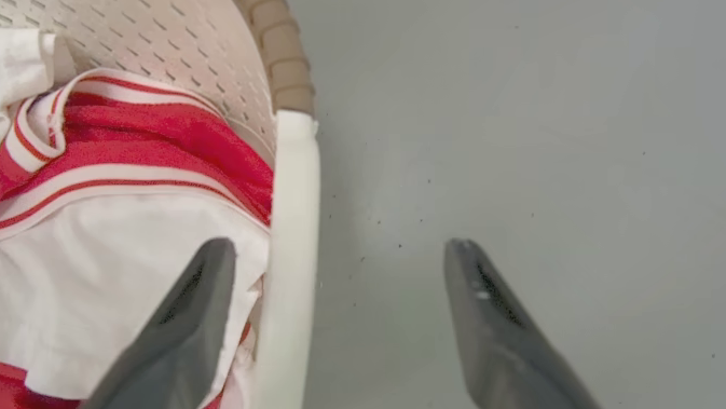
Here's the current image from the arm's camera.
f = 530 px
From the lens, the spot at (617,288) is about 272 mm away.
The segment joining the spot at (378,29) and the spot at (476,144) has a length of 82 mm.
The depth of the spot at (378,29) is 291 mm.
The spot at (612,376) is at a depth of 263 mm.
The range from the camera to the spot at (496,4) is 294 mm.
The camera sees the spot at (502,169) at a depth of 281 mm.
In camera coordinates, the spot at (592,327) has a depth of 268 mm.
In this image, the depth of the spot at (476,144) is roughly 283 mm.
